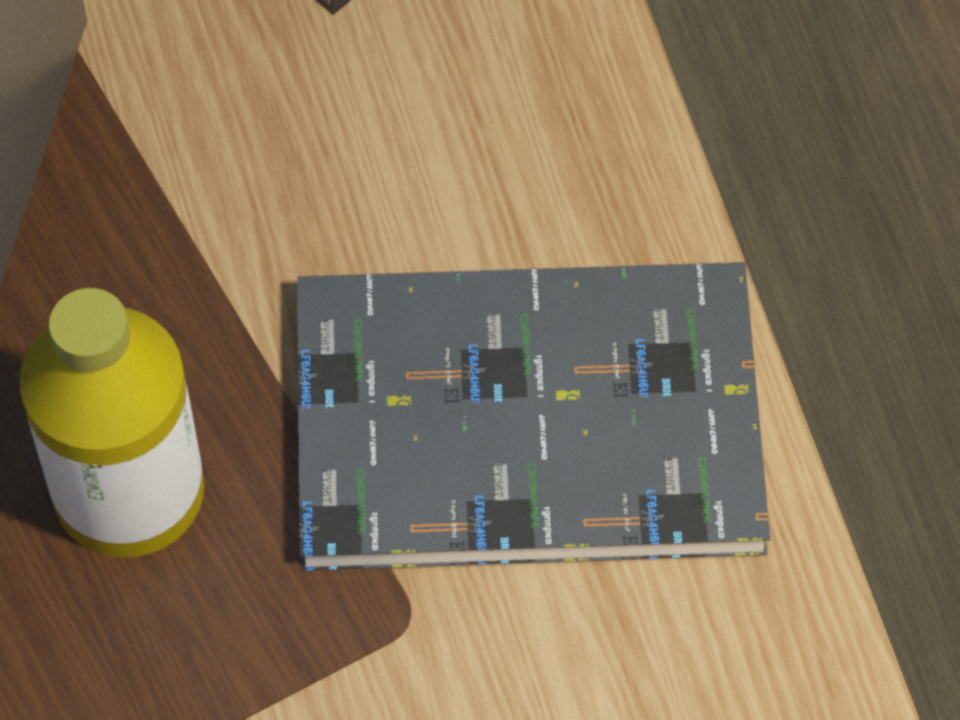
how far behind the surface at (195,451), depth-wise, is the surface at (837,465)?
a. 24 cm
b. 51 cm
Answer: b.
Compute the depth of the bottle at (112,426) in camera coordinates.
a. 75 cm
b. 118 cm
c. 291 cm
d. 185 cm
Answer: b.
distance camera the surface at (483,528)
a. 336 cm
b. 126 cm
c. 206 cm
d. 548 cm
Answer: b.
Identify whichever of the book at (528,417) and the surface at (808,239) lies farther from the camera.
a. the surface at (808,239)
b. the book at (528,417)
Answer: a.
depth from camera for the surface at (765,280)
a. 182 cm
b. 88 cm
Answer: a.
